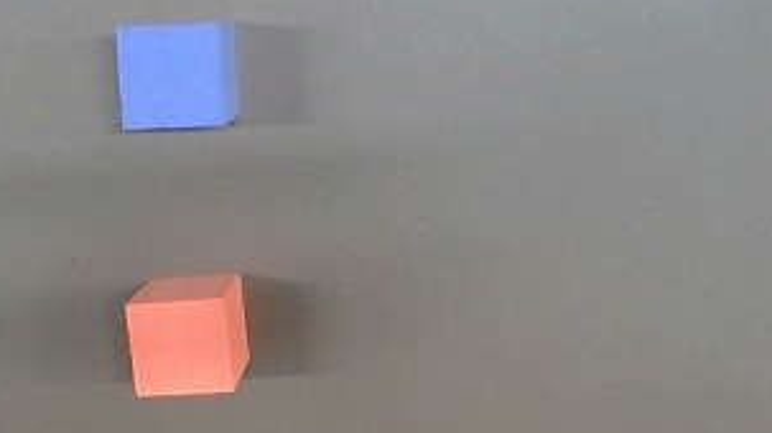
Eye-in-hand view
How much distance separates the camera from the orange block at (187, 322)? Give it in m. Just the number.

0.60

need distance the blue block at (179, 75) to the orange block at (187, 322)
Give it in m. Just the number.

0.15

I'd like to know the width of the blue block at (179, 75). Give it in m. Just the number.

0.07

